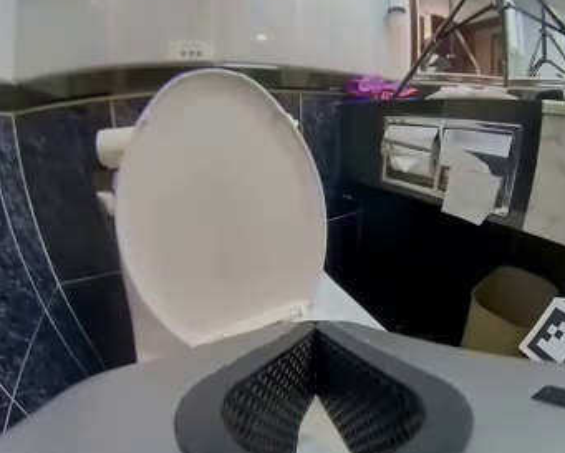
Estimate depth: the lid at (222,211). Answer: Roughly 0.412 meters.
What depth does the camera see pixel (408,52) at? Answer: I'd say 0.708 meters.
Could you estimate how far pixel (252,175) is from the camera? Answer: 0.424 meters, roughly.
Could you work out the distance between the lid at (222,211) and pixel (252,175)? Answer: Estimated: 0.080 meters.
